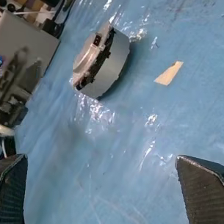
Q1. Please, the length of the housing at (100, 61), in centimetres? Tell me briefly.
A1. The longest visible dimension of the housing at (100, 61) is 8.7cm.

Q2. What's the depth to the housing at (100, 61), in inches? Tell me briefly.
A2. The distance from the camera to the housing at (100, 61) is 13.4in.

